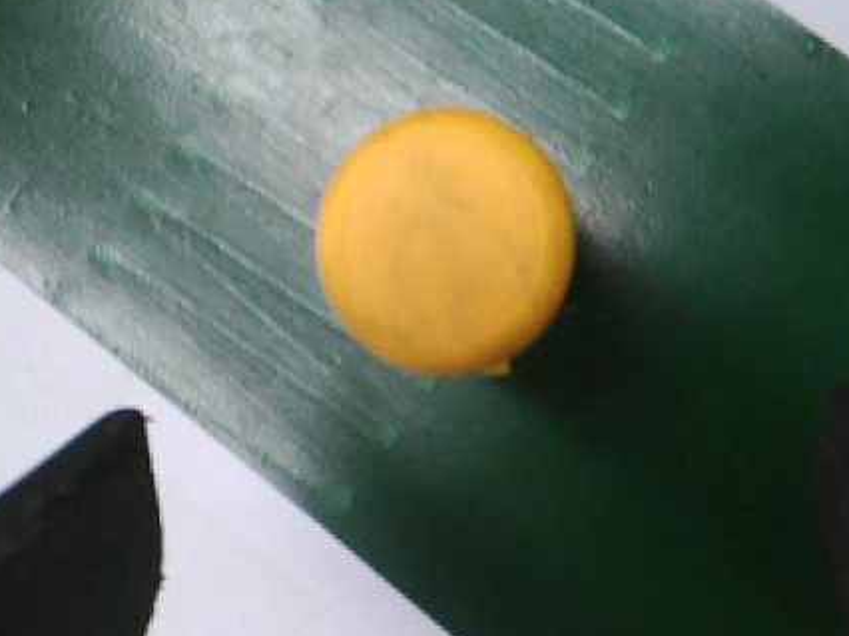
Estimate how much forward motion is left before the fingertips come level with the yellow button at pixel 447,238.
2.8cm
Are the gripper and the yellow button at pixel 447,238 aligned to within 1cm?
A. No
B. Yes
A. No
